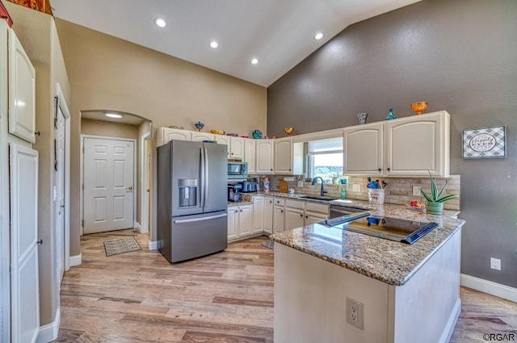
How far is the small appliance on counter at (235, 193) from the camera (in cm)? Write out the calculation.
Edges: (234, 183), (234, 202)
Actual span ≈ 36.0 cm
Span in the image = 202 - 183 = 19 px
Focal length ≈ 220 px
Depth = focal length * actual span / span in the image = 220 * 36.0 / 19 = 416.8 cm
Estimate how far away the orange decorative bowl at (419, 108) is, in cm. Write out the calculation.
Edges: (411, 107), (427, 107)
Actual span ≈ 20.0 cm
Span in the image = 427 - 411 = 16 px
Depth = focal length * actual span / span in the image = 220 * 20.0 / 16 = 275.0 cm
